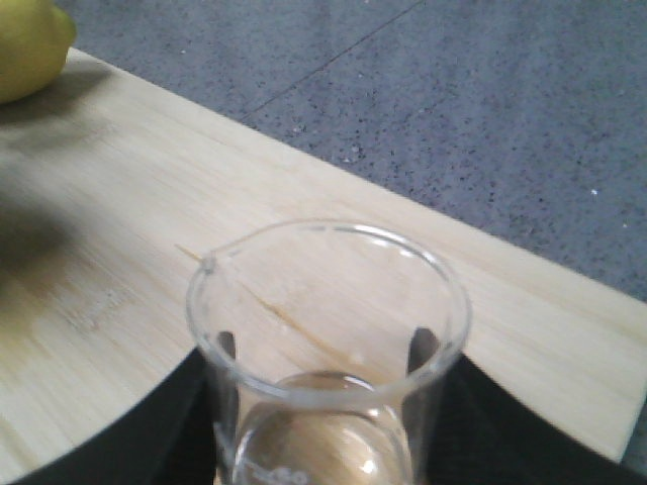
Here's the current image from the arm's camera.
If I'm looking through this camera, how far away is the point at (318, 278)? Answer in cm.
17.1 cm
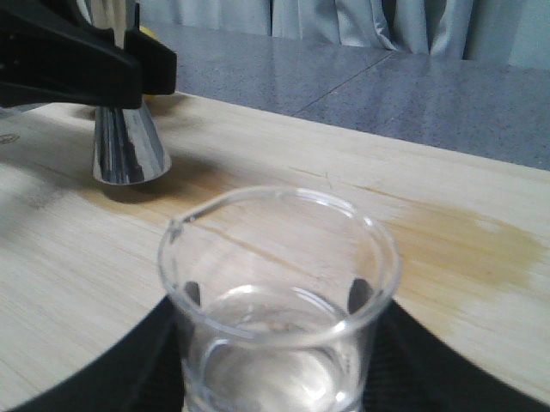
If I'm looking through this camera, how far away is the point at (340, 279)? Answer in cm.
16.1 cm
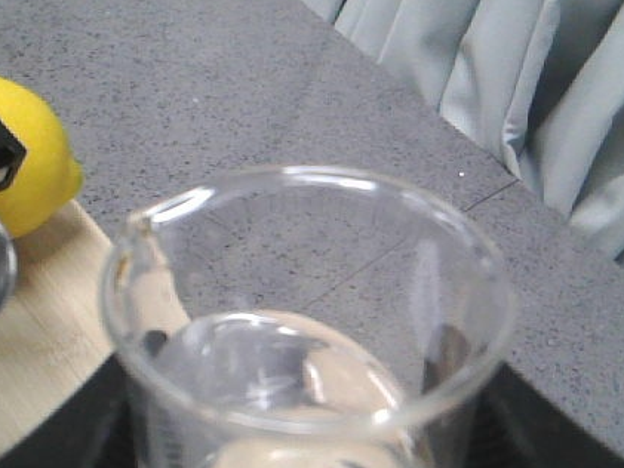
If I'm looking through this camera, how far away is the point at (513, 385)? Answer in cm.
9.5 cm
